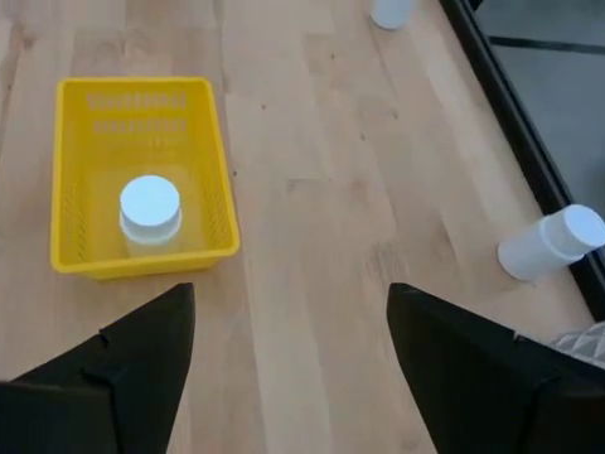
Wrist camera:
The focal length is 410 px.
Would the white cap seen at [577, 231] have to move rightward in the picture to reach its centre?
no
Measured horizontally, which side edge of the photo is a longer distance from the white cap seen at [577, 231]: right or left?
left
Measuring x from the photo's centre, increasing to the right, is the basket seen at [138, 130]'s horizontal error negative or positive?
negative
